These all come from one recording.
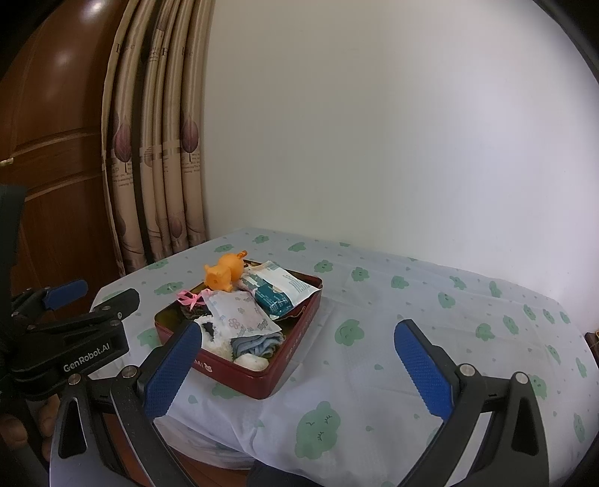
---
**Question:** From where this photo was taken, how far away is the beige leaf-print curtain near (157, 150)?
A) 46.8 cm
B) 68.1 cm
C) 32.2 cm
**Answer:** B) 68.1 cm

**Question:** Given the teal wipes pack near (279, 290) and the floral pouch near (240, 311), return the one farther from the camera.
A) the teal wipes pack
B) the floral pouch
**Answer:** A) the teal wipes pack

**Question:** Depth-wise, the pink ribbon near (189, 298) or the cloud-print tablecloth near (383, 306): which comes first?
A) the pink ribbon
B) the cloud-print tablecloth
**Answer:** A) the pink ribbon

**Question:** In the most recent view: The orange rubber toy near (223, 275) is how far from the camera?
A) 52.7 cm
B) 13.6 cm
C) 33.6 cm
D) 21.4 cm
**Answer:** C) 33.6 cm

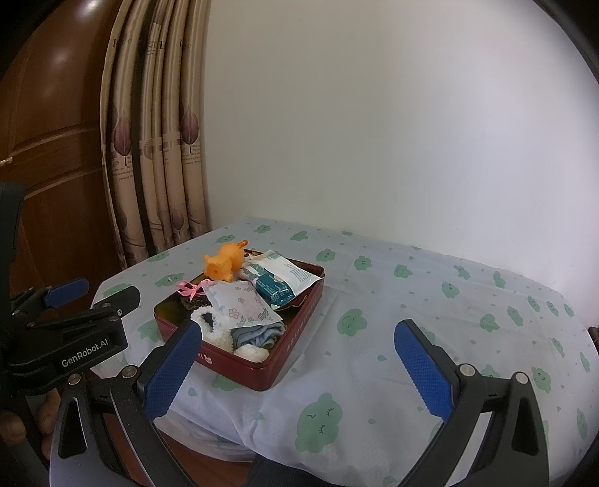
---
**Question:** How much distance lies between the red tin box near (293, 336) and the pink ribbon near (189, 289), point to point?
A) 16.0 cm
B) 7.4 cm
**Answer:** A) 16.0 cm

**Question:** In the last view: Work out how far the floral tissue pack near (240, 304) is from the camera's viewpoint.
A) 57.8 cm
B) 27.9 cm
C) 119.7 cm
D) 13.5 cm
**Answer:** B) 27.9 cm

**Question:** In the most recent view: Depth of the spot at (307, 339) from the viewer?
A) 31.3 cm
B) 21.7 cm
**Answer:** A) 31.3 cm

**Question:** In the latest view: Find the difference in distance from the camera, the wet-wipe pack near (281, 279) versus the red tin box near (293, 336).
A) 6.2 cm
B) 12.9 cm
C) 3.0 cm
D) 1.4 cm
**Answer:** A) 6.2 cm

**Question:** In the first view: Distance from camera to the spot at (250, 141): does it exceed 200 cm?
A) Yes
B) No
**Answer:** B) No

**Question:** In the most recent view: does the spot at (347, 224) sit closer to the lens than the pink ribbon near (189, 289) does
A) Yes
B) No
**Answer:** B) No

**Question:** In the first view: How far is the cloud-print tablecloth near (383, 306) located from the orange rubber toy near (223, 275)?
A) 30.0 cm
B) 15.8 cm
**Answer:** A) 30.0 cm

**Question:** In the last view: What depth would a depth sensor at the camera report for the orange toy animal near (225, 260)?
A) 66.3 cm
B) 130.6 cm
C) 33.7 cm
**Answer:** C) 33.7 cm

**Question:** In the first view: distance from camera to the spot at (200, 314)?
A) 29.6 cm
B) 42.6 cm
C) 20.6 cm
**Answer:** A) 29.6 cm

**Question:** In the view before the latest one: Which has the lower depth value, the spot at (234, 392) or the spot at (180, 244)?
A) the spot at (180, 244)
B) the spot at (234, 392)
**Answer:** B) the spot at (234, 392)

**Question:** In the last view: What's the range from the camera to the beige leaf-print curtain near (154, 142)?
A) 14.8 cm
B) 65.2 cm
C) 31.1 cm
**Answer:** B) 65.2 cm

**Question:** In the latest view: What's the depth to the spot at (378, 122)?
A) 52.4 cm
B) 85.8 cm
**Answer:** A) 52.4 cm

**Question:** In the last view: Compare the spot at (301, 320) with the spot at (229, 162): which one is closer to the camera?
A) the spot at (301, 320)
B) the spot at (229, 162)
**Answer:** A) the spot at (301, 320)

